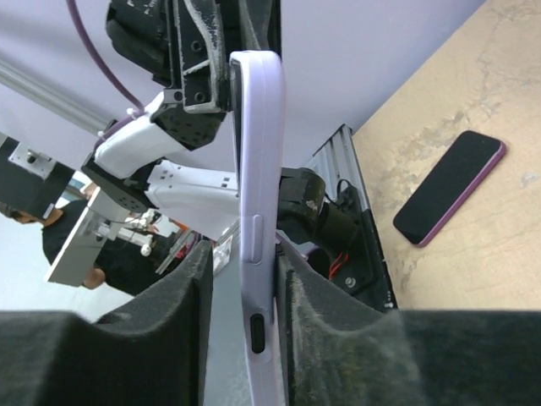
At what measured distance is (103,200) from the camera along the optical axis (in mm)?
1229

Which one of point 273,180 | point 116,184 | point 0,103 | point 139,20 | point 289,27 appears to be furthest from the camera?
point 0,103

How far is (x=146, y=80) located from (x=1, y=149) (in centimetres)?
70.7

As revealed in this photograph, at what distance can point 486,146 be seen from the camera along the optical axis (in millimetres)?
422

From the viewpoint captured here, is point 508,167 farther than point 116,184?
No

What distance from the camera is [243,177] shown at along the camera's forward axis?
108mm

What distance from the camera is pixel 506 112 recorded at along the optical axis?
0.44 meters

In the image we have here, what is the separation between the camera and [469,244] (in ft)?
1.28

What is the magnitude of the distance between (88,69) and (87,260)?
0.80 m

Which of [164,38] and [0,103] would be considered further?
[0,103]

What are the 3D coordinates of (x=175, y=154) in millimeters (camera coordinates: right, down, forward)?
(-216, -110, 821)

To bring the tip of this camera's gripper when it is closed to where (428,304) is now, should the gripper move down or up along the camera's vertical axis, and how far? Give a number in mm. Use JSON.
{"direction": "down", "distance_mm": 90}

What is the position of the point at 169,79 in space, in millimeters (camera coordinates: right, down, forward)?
(-94, -114, 337)

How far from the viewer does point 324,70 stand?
681 millimetres

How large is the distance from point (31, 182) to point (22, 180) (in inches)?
1.04

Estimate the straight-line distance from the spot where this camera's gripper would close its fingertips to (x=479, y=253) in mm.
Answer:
318

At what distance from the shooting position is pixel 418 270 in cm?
43.2

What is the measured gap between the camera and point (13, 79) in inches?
27.12

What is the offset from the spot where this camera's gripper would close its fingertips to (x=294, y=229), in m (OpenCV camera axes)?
(0.042, 0.018, 0.344)

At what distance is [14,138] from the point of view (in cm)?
101.2

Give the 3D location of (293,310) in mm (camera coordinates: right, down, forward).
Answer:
(5, 25, 85)

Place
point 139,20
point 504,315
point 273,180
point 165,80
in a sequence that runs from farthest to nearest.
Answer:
point 165,80 → point 139,20 → point 273,180 → point 504,315

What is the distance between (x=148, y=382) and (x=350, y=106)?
0.73 metres

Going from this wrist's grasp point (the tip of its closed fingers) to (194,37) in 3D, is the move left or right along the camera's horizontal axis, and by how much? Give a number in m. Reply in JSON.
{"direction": "left", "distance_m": 0.034}

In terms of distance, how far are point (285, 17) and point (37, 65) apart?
0.49 metres

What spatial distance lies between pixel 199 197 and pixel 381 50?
40.9 centimetres

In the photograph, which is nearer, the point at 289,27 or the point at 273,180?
the point at 273,180
